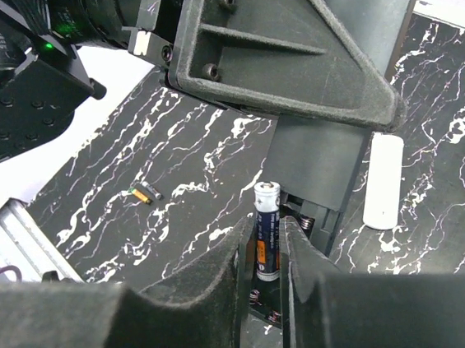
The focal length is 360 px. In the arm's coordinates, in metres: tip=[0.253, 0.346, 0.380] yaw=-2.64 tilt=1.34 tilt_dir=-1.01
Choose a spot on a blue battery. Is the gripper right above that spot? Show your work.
Blue battery: at (267, 198)
Spot straight below the gripper: (264, 224)
Error right in the picture ≈ 0.006 m
Error up in the picture ≈ 0.002 m
Picture right, in the arm's axes = (cos(yaw), sin(yaw)) = (cos(-2.64), sin(-2.64)) = (-0.877, -0.481)
Picture up, in the arm's axes = (-sin(yaw), cos(yaw)) = (0.481, -0.877)
Move = error right × picture right + error up × picture up = 0.006 × (-0.877, -0.481) + 0.002 × (0.481, -0.877) = (-0.004, -0.005) m
Target = tip + move = (0.253, 0.346) + (-0.004, -0.005) = (0.249, 0.341) m
Length of the move = √((-0.004)² + (-0.005)²) = 0.006 m
Lined up (within 0.02 m)? 0.006 < 0.02, so yes
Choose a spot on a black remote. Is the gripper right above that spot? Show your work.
Black remote: at (329, 166)
Spot straight below the gripper: (264, 224)
Error right in the picture ≈ 0.030 m
Error up in the picture ≈ 0.015 m
Picture right, in the arm's axes = (cos(yaw), sin(yaw)) = (cos(-2.64), sin(-2.64)) = (-0.877, -0.481)
Picture up, in the arm's axes = (-sin(yaw), cos(yaw)) = (0.481, -0.877)
Move = error right × picture right + error up × picture up = 0.030 × (-0.877, -0.481) + 0.015 × (0.481, -0.877) = (-0.019, -0.028) m
Target = tip + move = (0.253, 0.346) + (-0.019, -0.028) = (0.234, 0.318) m
Length of the move = √((-0.019)² + (-0.028)²) = 0.034 m
Lined up (within 0.02 m)? 0.034 ≥ 0.02, so no
